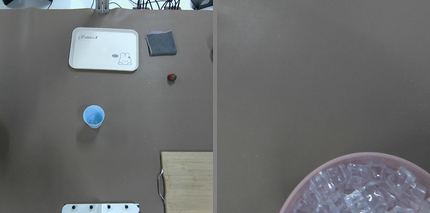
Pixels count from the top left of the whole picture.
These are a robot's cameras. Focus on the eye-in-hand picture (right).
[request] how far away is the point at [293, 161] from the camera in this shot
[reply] 0.301 metres
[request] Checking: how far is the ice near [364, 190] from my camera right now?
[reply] 0.248 metres
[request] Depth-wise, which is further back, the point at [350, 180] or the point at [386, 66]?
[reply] The point at [386, 66]
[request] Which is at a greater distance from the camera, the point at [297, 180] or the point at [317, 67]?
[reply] The point at [317, 67]
